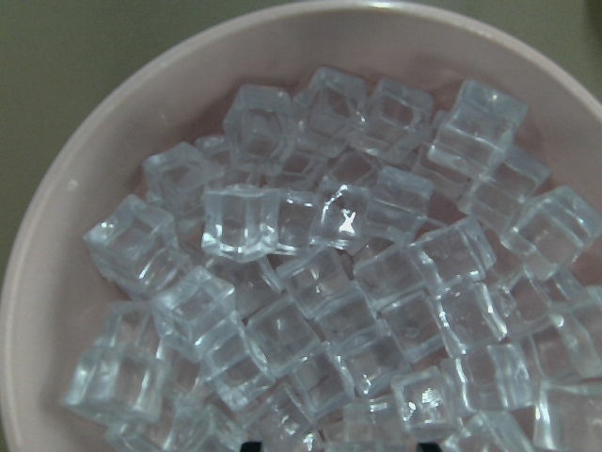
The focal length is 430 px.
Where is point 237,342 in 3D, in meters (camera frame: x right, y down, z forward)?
(-0.025, 0.045, 0.166)

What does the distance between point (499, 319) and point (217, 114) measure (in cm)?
12.8

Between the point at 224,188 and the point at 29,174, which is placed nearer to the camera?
the point at 224,188

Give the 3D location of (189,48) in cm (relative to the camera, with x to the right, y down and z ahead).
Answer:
(-3.4, -5.3, 13.1)

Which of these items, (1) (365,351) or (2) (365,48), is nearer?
(2) (365,48)

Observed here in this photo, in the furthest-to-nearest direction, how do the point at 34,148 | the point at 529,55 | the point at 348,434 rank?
the point at 34,148, the point at 348,434, the point at 529,55

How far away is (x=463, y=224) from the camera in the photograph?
162mm

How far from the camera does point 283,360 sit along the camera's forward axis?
17.6 cm

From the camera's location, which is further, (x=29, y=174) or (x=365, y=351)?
(x=29, y=174)

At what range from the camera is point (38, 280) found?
129 mm

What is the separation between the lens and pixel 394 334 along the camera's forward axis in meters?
0.174

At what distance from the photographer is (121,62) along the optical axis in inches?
8.42

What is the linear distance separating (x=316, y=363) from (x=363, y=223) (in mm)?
60

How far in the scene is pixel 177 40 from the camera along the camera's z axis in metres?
0.215

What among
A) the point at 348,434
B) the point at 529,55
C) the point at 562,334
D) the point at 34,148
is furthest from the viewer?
the point at 34,148

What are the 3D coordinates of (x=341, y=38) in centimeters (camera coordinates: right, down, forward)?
(1.3, -5.9, 13.9)

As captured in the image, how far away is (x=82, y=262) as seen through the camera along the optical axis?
5.73 inches

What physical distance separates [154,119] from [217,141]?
0.92 inches

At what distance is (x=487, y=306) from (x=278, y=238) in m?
0.082

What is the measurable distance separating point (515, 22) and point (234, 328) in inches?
8.17

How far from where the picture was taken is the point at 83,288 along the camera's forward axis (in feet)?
0.484

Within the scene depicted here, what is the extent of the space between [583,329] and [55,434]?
0.173 meters

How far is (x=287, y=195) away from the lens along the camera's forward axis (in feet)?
0.548
